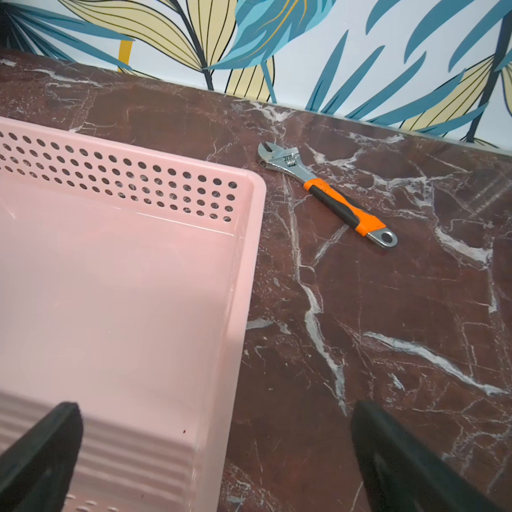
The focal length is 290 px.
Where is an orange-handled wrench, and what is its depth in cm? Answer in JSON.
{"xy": [278, 158], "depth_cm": 37.8}
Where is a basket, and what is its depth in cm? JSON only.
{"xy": [33, 269], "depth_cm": 28.6}
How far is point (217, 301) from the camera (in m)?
0.282
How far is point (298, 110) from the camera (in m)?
0.456
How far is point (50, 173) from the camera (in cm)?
31.2
